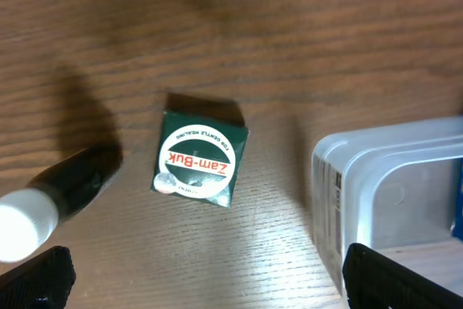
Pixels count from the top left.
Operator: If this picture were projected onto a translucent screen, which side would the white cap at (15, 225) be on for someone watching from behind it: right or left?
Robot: right
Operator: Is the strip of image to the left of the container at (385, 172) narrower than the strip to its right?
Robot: no
